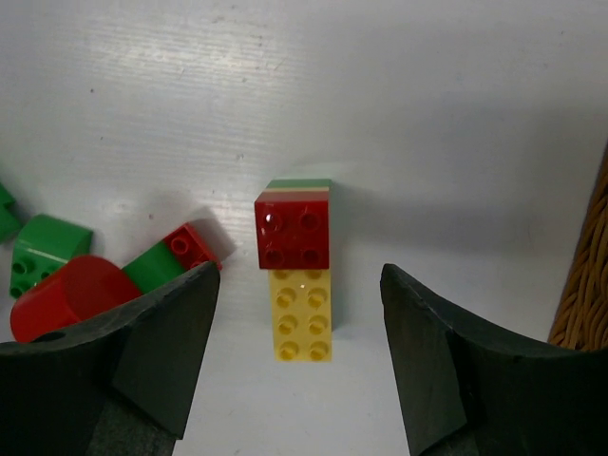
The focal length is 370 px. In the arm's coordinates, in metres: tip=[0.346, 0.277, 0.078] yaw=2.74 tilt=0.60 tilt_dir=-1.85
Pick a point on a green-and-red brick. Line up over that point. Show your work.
Green-and-red brick: pixel (176, 257)
Going straight down, the gripper lands at: (303, 257)
Gap right in the image ≈ -0.071 m
Gap up in the image ≈ -0.012 m
Image right, in the arm's axes = (cos(yaw), sin(yaw)) = (cos(2.74), sin(2.74)) = (-0.920, 0.391)
Image up, in the arm's axes = (-sin(yaw), cos(yaw)) = (-0.391, -0.920)
Move = gap right * image right + gap up * image up = -0.071 * (-0.920, 0.391) + (-0.012) * (-0.391, -0.920) = (0.070, -0.017) m
New position = tip + move = (0.346, 0.277) + (0.070, -0.017) = (0.416, 0.260) m
Distance to move = sqrt(0.070^2 + (-0.017)^2) = 0.072 m
Lined up already (within 0.02 m)? 0.072 >= 0.02, so no
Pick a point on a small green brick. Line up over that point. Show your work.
Small green brick: pixel (43, 247)
Going straight down, the gripper lands at: (303, 257)
Gap right in the image ≈ -0.147 m
Gap up in the image ≈ -0.008 m (measured parallel to the ground, though from here the point appears above the landing spot)
Image right, in the arm's axes = (cos(yaw), sin(yaw)) = (cos(2.74), sin(2.74)) = (-0.920, 0.391)
Image up, in the arm's axes = (-sin(yaw), cos(yaw)) = (-0.391, -0.920)
Move = gap right * image right + gap up * image up = -0.147 * (-0.920, 0.391) + (-0.008) * (-0.391, -0.920) = (0.138, -0.050) m
New position = tip + move = (0.346, 0.277) + (0.138, -0.050) = (0.484, 0.227) m
Distance to move = sqrt(0.138^2 + (-0.050)^2) = 0.147 m
Lined up already (within 0.02 m)? 0.147 >= 0.02, so no
